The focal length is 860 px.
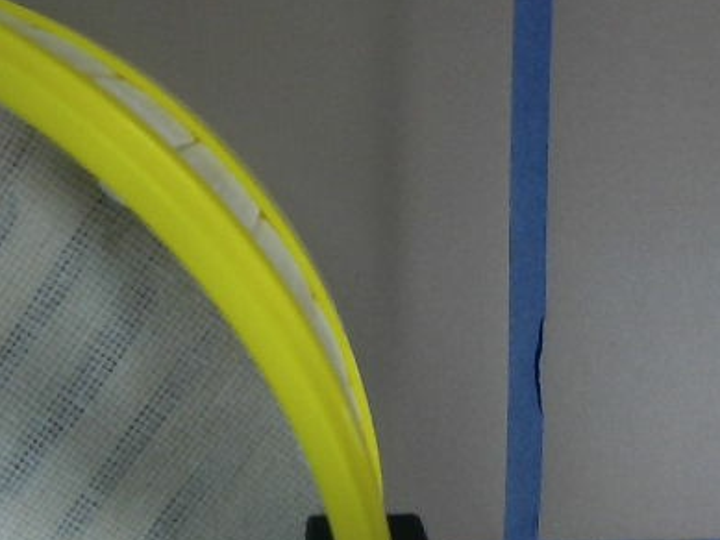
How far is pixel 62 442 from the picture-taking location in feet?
0.52

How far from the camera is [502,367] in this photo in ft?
0.77

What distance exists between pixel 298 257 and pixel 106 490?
6.0cm

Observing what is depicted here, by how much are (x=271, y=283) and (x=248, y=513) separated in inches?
2.39

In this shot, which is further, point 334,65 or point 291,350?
point 334,65

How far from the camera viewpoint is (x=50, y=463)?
15.8cm

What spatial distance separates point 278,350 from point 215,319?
37mm

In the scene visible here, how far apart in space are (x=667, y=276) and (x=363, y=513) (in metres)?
0.14

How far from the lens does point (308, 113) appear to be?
0.22 meters

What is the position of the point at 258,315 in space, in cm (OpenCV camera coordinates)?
(-1.4, 0.6, 11.5)

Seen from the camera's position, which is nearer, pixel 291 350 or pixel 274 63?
pixel 291 350

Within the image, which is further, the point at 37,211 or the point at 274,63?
the point at 274,63

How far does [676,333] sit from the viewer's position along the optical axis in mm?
238

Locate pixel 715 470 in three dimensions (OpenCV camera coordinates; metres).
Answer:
(0.099, 0.056, 0.246)

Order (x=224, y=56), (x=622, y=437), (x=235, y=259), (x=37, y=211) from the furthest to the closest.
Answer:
1. (x=622, y=437)
2. (x=224, y=56)
3. (x=37, y=211)
4. (x=235, y=259)

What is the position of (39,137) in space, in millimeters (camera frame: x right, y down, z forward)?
(-55, -23, 142)

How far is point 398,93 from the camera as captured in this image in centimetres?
21.9

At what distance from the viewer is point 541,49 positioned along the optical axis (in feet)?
0.73

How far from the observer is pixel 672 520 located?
0.25 m

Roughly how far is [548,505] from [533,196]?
0.284ft

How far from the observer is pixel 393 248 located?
226mm

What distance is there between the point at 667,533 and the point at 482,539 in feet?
0.17

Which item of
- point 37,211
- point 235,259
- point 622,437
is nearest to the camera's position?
point 235,259
